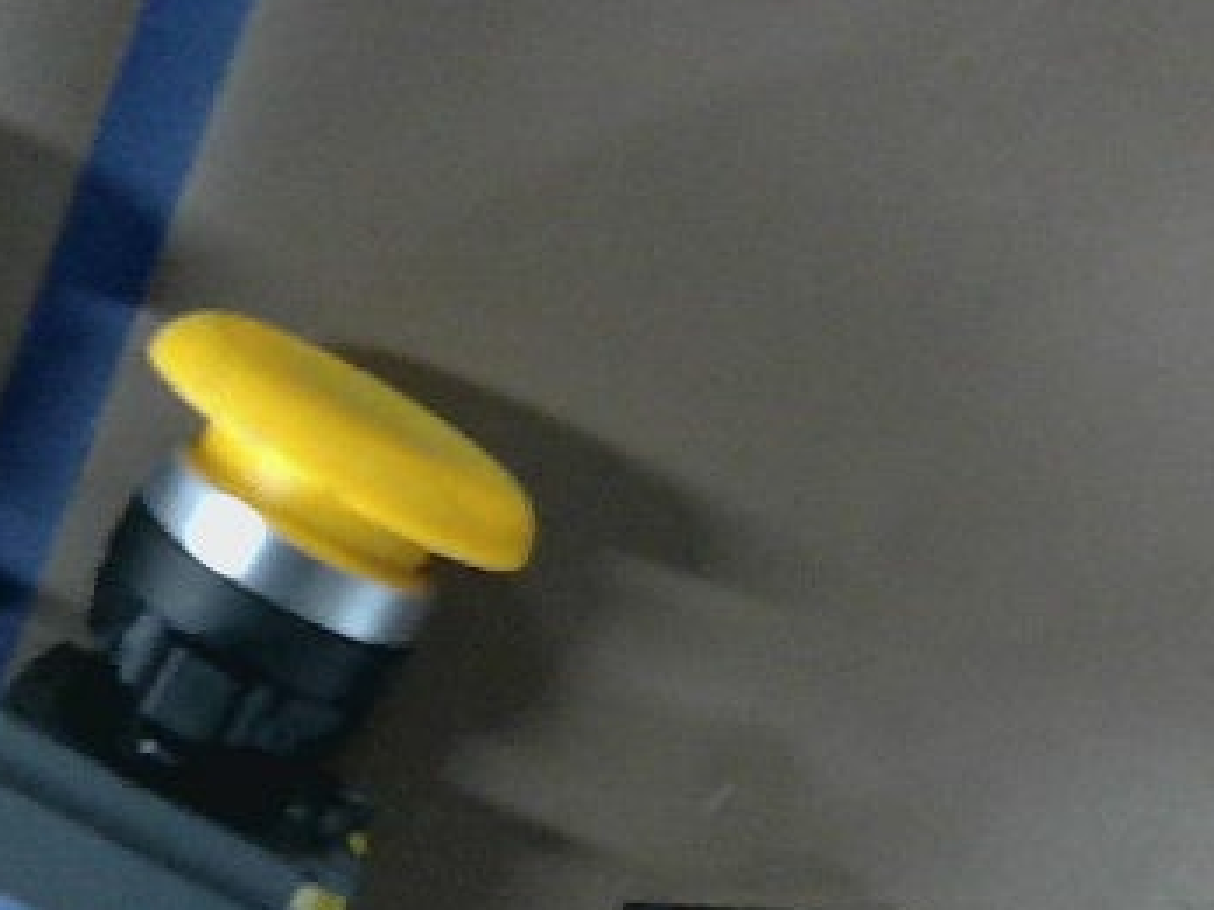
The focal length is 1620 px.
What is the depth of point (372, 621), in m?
0.149
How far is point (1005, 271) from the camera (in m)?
0.163
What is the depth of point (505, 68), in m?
0.156
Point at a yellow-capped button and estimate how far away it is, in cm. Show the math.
Pixel: (372, 484)
Endpoints: (150, 352), (516, 566)
Apparent size = √((516 − 150)² + (566 − 352)²) = 424 px
True size ≈ 3.9 cm
Depth = focal length × true size / apparent size = 1620 × 3.9 / 424 = 14.9 cm
